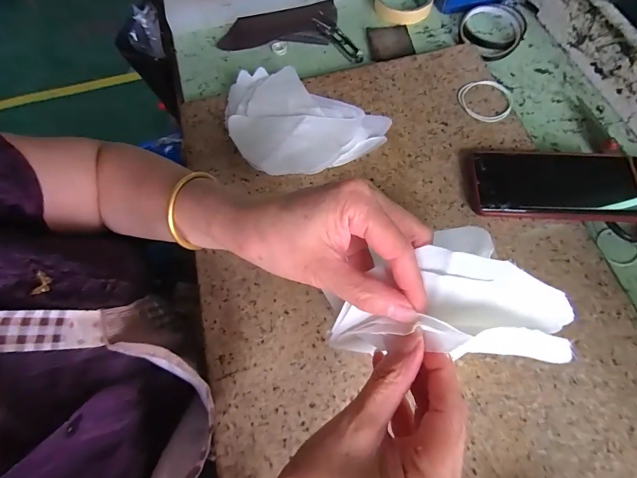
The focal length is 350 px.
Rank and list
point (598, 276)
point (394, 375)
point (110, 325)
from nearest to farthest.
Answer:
point (394, 375) → point (110, 325) → point (598, 276)

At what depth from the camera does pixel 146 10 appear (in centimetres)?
59.0

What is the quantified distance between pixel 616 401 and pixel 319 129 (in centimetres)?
36.8

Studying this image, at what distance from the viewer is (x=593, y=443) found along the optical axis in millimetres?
279

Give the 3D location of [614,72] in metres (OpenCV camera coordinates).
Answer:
(0.364, -0.204, 0.426)

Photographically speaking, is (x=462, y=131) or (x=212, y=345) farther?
(x=462, y=131)

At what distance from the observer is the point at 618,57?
41.7cm

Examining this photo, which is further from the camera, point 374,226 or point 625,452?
point 625,452

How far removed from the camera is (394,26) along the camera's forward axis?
506 millimetres

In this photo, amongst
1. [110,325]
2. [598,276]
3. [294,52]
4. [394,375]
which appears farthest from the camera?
[294,52]

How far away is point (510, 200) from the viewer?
35.6cm

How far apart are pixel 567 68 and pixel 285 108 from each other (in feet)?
1.276

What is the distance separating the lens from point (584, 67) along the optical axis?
0.460 meters

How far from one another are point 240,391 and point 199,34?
19.85 inches

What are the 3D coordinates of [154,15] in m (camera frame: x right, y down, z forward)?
(-0.291, -0.395, 0.604)

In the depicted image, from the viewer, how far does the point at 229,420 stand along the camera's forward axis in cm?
29.3

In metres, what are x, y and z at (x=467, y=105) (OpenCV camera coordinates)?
(0.181, -0.161, 0.419)

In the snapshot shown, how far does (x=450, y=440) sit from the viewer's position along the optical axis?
6.13 inches

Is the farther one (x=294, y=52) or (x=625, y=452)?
(x=294, y=52)

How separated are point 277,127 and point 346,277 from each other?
255mm

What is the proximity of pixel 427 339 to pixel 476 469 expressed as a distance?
17.2 cm

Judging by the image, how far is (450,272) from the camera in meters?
0.187

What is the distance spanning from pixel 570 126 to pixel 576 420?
13.25 inches
